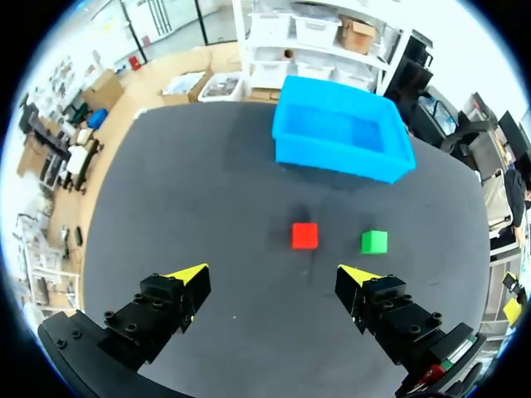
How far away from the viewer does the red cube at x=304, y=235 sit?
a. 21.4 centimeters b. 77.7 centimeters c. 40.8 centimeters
a
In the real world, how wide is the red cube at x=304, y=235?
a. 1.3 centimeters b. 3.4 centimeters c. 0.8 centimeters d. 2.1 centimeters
b
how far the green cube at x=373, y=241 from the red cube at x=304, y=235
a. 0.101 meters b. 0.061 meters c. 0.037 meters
a
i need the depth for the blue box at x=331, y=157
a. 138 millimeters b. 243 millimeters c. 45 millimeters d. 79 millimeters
b
